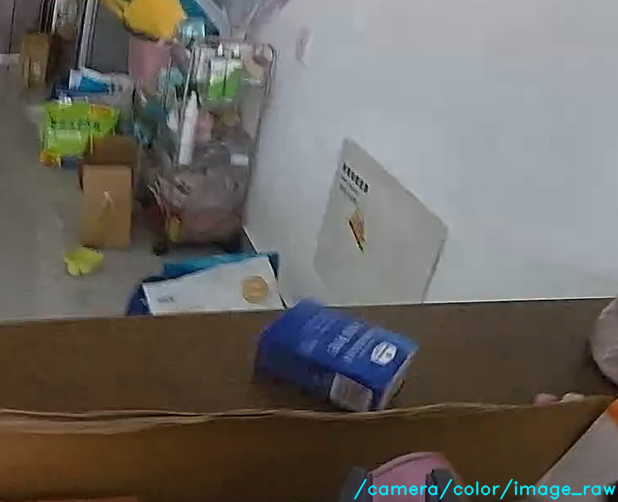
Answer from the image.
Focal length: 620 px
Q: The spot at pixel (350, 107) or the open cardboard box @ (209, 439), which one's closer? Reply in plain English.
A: The open cardboard box @ (209, 439), by the look of it.
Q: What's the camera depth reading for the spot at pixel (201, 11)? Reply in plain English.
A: About 6.5 ft.
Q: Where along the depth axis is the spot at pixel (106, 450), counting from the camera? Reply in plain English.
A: 0.6 ft from the camera.
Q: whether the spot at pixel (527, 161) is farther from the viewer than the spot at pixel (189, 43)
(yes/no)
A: No.
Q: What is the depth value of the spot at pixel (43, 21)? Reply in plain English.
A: The spot at pixel (43, 21) sits about 12.2 ft away.
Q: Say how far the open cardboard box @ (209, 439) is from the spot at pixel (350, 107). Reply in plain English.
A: Best guess: 4.0 ft.
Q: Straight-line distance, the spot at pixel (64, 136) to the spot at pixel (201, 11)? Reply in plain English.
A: That's roughly 2.4 ft.
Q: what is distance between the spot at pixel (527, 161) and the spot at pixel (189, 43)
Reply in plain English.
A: Best guess: 4.3 ft.
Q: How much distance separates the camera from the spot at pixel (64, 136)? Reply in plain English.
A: Around 7.4 ft.
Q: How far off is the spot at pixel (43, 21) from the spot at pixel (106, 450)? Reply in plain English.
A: Around 14.0 ft.
